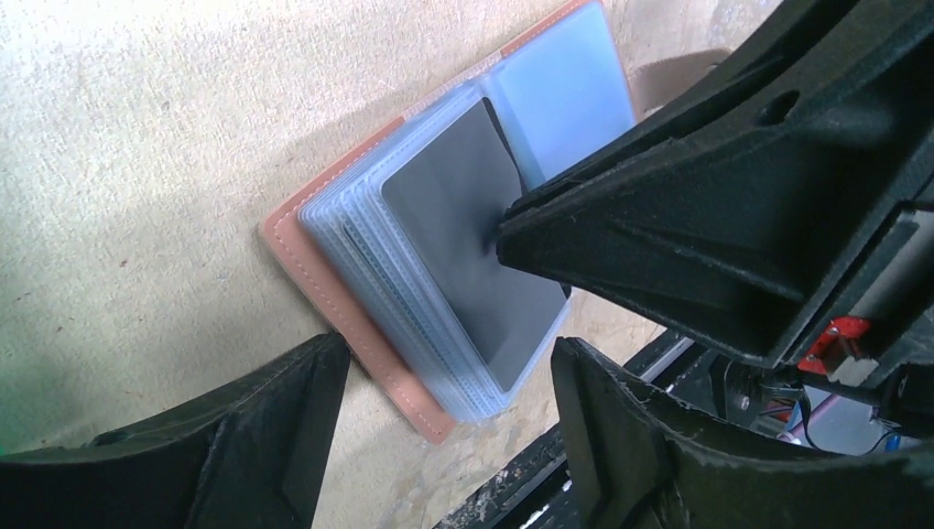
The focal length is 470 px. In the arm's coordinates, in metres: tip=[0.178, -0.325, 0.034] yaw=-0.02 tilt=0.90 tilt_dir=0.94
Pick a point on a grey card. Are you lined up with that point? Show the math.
Grey card: pixel (448, 193)
Where the gripper would land if it went straight down: (448, 346)
Error right in the picture ≈ -0.001 m
Error up in the picture ≈ 0.047 m
Picture right, in the arm's axes = (cos(yaw), sin(yaw)) = (cos(-0.02), sin(-0.02)) = (1.000, -0.020)
Picture up, in the arm's axes = (-sin(yaw), cos(yaw)) = (0.020, 1.000)
Move = error right * picture right + error up * picture up = -0.001 * (1.000, -0.020) + 0.047 * (0.020, 1.000) = (0.000, 0.047) m
Target = tip + move = (0.178, -0.325) + (0.000, 0.047) = (0.178, -0.278) m
Length of the move = sqrt(0.000^2 + 0.047^2) = 0.047 m
Lined up (within 0.02 m)? 0.047 >= 0.02, so no
